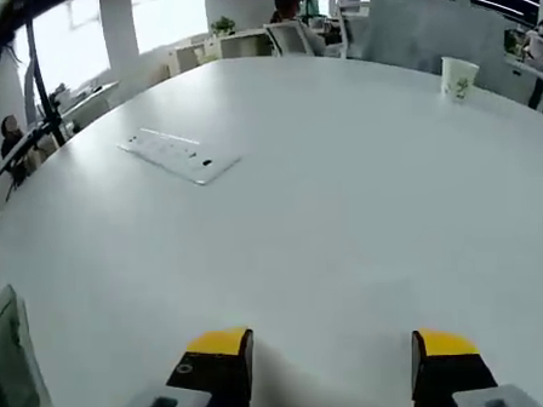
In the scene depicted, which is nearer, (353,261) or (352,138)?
(353,261)

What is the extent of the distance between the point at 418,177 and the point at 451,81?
28.1cm

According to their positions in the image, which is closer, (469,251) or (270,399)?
(270,399)

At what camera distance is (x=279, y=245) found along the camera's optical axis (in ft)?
0.580

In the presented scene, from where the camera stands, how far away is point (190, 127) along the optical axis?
37.6 cm

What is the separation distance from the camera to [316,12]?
290.2 centimetres

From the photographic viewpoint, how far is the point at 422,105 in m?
0.335

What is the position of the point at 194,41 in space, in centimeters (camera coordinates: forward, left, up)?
(378.2, 150.7, 285.4)

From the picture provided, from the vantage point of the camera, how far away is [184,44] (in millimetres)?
3735

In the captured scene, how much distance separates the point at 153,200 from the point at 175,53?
14.396 ft

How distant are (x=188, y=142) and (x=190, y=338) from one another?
267 millimetres

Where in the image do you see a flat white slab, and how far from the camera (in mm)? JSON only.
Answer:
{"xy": [179, 154], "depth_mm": 312}

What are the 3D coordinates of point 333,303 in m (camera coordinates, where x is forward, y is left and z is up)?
(0.137, -0.035, -0.058)

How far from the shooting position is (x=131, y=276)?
17.8 cm

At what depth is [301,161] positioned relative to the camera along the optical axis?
251 millimetres

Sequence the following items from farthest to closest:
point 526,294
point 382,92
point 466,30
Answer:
point 466,30 > point 382,92 > point 526,294

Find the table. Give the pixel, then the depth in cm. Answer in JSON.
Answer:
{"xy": [400, 202], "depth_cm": 18.6}

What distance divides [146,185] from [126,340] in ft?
0.593

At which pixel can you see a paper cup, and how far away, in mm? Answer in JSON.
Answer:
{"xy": [459, 79], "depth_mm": 314}

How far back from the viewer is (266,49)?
3536 mm
